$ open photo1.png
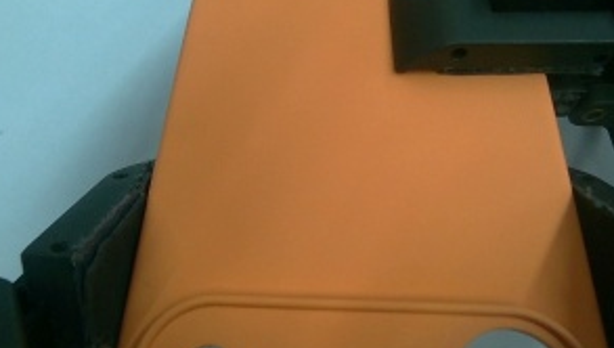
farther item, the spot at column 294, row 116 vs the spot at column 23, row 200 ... The spot at column 23, row 200.
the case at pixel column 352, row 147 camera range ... 7.7 cm.
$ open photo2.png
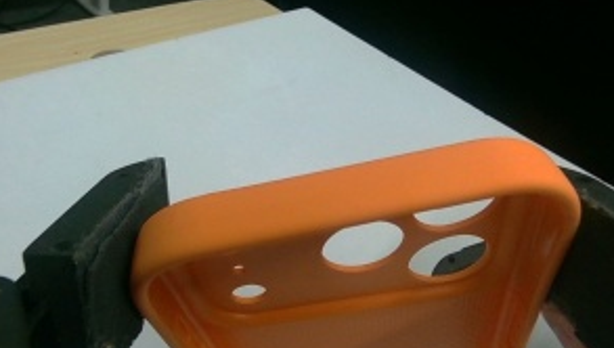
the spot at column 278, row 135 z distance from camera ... 35.5 cm.
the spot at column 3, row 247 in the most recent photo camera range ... 23.0 cm.
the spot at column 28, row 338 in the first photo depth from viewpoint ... 5.8 cm.
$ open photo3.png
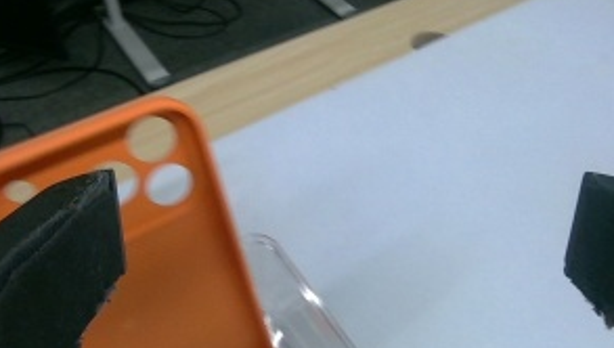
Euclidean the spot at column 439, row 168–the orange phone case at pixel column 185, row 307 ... 21.1 cm.
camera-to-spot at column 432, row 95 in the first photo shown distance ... 8.1 cm.
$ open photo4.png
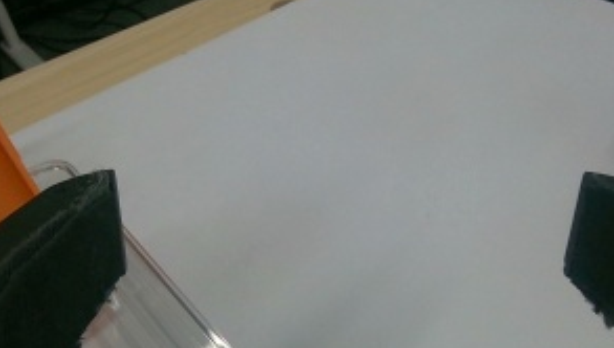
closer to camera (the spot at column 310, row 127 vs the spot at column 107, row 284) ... The spot at column 107, row 284.
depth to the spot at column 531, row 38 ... 43.2 cm.
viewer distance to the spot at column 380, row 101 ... 36.0 cm.
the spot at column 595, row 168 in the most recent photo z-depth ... 32.7 cm.
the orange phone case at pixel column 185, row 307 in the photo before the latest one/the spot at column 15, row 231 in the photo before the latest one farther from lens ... The orange phone case at pixel column 185, row 307 in the photo before the latest one.
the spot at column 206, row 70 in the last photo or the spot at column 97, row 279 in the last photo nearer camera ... The spot at column 97, row 279 in the last photo.
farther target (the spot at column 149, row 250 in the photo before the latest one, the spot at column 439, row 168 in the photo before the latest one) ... The spot at column 439, row 168 in the photo before the latest one.
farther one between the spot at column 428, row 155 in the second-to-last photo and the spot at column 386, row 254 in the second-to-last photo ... The spot at column 428, row 155 in the second-to-last photo.
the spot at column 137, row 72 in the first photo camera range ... 18.2 cm.
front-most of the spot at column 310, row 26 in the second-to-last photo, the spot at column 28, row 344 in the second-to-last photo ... The spot at column 28, row 344 in the second-to-last photo.
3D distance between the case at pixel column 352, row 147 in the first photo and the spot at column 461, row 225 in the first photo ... 2.1 cm.
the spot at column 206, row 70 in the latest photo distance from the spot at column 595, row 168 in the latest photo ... 30.6 cm.
